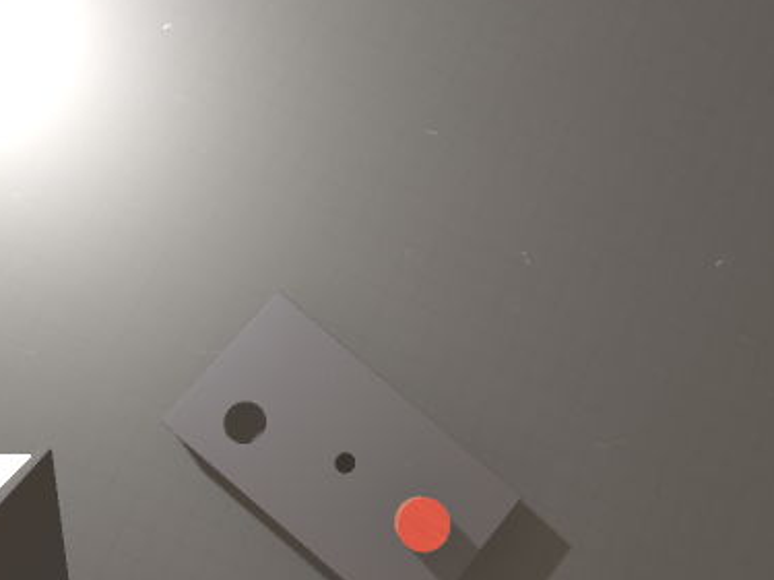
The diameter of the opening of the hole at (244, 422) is 2.2 cm.
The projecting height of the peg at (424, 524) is 4.3 cm.
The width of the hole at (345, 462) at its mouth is 1.1 cm.
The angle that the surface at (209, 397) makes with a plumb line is 90 deg.
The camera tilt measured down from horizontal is 78 deg.
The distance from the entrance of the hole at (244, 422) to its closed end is 1.2 cm.
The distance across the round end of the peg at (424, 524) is 2.5 cm.
